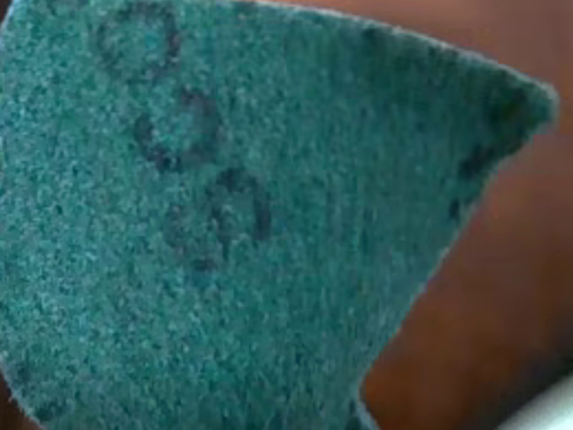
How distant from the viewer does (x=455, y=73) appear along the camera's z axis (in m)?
0.08

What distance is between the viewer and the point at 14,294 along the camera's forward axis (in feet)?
0.24

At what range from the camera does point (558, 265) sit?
0.18m

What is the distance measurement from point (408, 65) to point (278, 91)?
0.01 metres

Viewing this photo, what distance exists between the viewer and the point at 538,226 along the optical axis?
0.596ft

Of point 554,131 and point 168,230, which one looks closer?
point 168,230

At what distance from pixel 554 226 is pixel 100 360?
13.8cm

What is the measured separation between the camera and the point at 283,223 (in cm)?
7.4

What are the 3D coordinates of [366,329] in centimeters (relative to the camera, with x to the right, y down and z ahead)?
(0.9, 1.3, 7.8)

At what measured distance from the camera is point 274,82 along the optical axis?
0.245 ft

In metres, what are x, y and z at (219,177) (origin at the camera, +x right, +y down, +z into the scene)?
(-0.007, -0.004, 0.073)

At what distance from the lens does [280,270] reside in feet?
0.24

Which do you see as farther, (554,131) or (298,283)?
(554,131)

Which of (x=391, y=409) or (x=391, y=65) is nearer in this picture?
(x=391, y=65)

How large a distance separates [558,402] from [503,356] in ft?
0.05

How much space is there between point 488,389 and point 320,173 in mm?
116

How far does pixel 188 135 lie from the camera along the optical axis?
7.3 centimetres

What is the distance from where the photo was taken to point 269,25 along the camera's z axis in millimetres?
75

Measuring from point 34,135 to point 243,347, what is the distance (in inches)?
1.23

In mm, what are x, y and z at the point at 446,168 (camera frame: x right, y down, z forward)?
(17, -5, 79)
